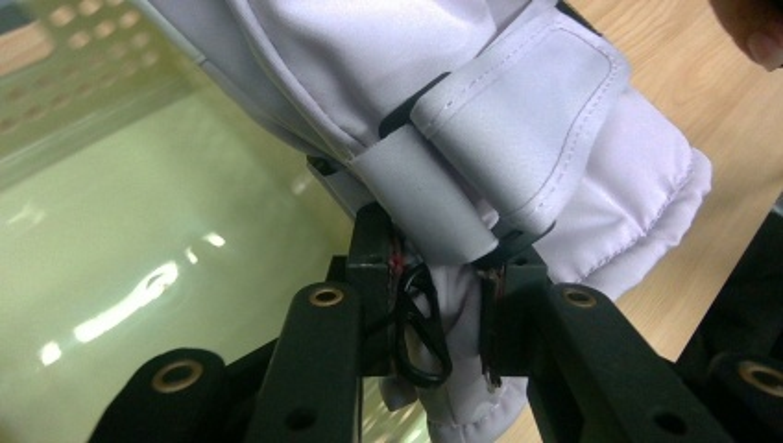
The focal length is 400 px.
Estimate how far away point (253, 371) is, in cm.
6.8
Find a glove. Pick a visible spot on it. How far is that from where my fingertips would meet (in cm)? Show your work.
Where the fingertips would meet: pixel (425, 248), depth ≈ 11.4 cm
Glove: pixel (529, 143), depth ≈ 7.4 cm
Ahead = object depth - fingertip depth = 7.4 - 11.4 = -4.0 cm
Right of the fingertips ≈ 1.6 cm
Down from the fingertips ≈ -2.2 cm
Distance = √(ahead² + right² + down²) = √((-4.0)² + 1.6² + (-2.2)²) = 4.8 cm
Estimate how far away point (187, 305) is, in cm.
23.9
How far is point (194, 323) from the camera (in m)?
0.236
